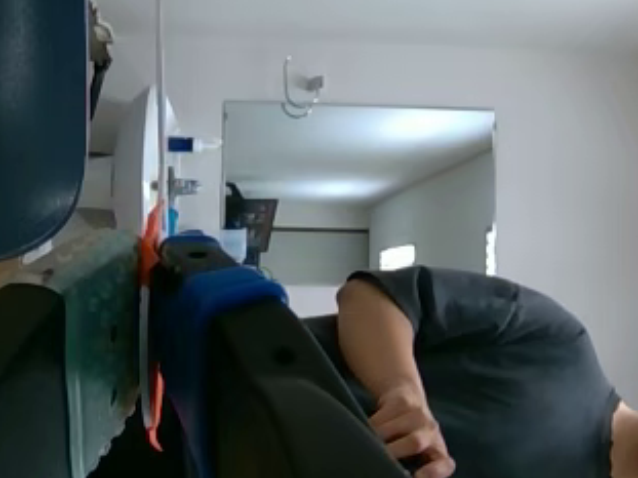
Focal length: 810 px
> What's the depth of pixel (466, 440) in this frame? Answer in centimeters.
approx. 106.6 centimeters
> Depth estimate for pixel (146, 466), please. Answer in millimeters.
approx. 1040 millimeters
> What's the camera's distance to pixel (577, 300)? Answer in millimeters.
approx. 2722 millimeters
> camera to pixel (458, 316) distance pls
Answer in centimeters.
approx. 106.2 centimeters
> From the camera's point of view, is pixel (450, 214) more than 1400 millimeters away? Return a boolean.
true
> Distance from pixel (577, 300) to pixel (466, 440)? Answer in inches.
approx. 70.0 inches
